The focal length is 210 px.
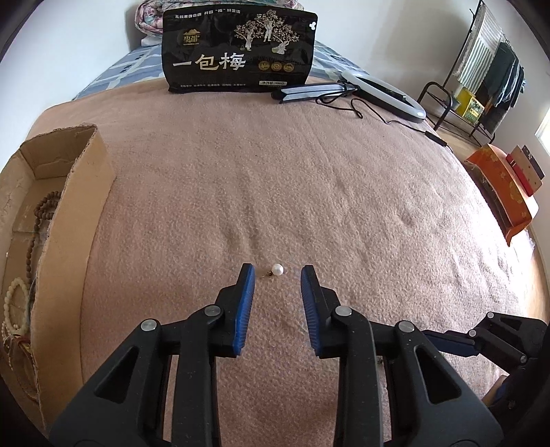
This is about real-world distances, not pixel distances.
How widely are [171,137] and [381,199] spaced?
0.818ft

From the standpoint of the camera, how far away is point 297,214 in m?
0.182

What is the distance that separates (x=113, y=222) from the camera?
145mm

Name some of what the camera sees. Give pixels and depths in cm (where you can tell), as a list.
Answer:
- pink blanket [344, 206]: 19.8 cm
- cardboard box [74, 179]
- black snack bag [241, 52]: 24.6 cm
- ring light [385, 93]
- pearl stud earring [277, 269]: 14.6 cm

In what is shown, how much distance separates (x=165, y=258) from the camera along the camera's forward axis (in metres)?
0.140

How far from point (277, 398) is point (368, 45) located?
193.3 centimetres

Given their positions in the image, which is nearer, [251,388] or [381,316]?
[251,388]

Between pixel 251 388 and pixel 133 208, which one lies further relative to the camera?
pixel 133 208

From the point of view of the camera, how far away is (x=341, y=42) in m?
1.119

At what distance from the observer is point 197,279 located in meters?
0.137

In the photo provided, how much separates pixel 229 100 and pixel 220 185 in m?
0.175

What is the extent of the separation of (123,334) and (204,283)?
0.074 meters

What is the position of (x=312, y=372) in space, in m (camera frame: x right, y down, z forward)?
(0.024, 0.104, 0.113)

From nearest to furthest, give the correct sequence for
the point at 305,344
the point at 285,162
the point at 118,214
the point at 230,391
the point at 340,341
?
1. the point at 340,341
2. the point at 230,391
3. the point at 305,344
4. the point at 118,214
5. the point at 285,162

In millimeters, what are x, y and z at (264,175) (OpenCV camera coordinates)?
(-11, -40, 202)

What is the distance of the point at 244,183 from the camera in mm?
192

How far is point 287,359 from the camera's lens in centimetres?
11.6

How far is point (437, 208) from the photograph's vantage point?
0.228 m
